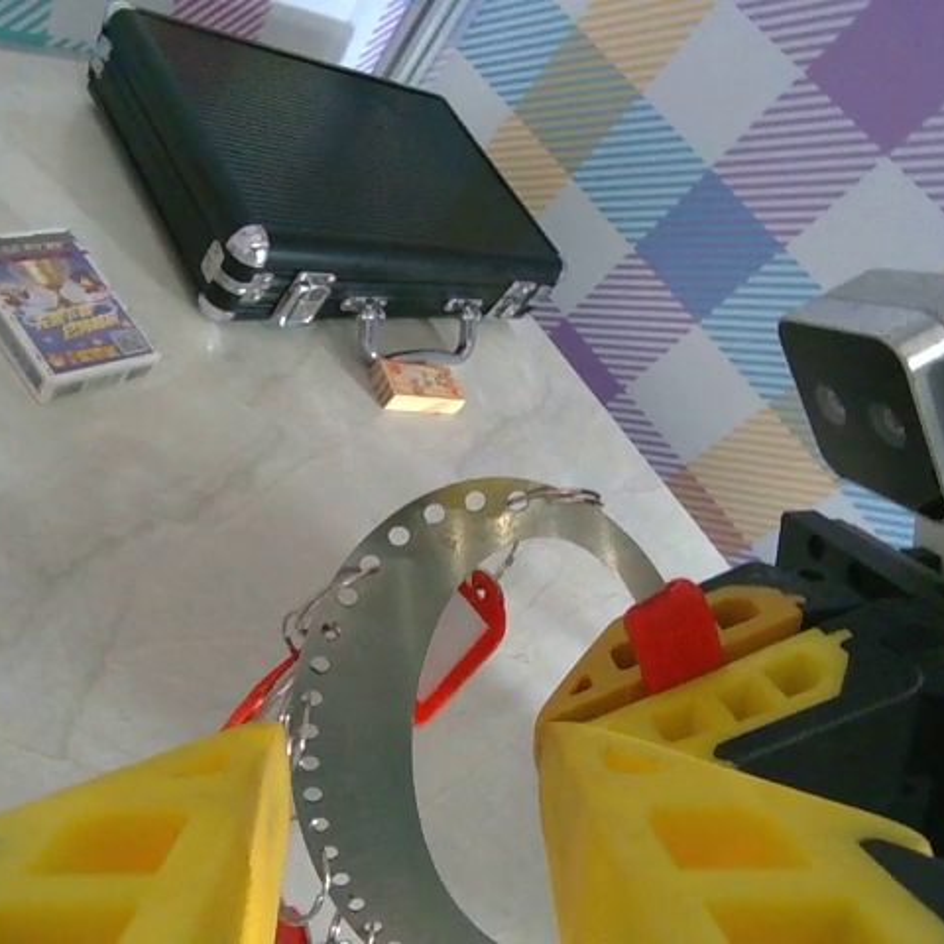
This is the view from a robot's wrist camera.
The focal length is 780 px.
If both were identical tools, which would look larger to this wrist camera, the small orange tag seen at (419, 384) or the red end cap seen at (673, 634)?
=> the red end cap
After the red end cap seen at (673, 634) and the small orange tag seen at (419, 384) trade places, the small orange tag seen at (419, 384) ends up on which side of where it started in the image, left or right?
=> right
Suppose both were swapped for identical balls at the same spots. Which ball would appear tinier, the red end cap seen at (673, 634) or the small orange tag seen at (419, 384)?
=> the small orange tag
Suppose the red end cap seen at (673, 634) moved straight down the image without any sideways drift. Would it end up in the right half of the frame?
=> yes
